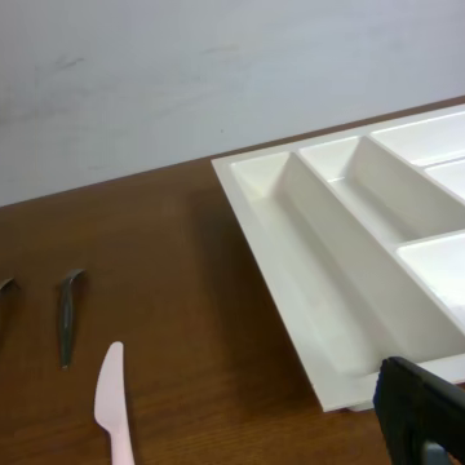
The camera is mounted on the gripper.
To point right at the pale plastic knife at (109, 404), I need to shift two inches to the left and six inches down.
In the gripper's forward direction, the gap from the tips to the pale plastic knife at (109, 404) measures five inches.
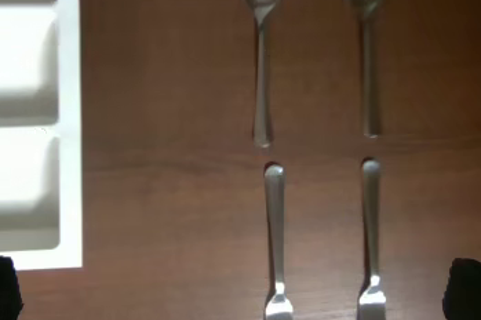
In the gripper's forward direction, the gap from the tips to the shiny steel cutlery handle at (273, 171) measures twelve inches.
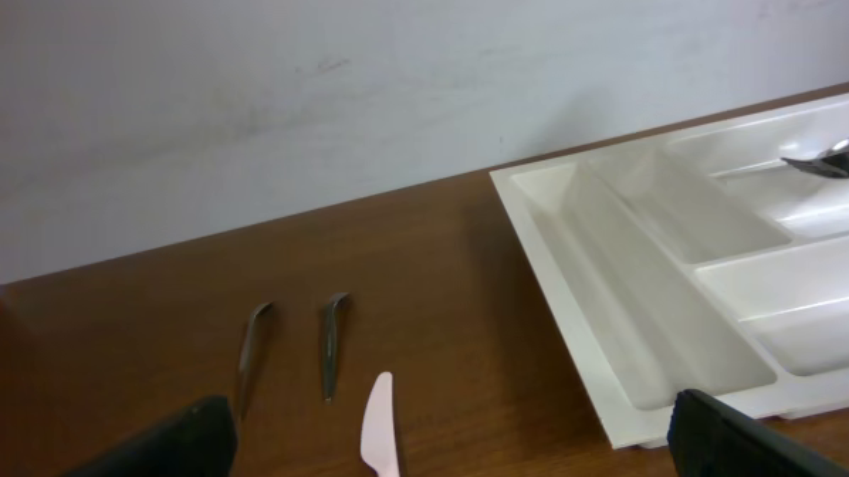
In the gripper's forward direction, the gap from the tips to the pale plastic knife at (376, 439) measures five inches.
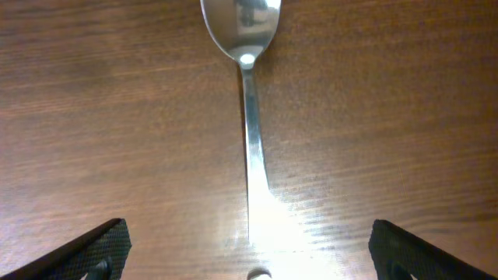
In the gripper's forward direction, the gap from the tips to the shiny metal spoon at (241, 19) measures three inches.
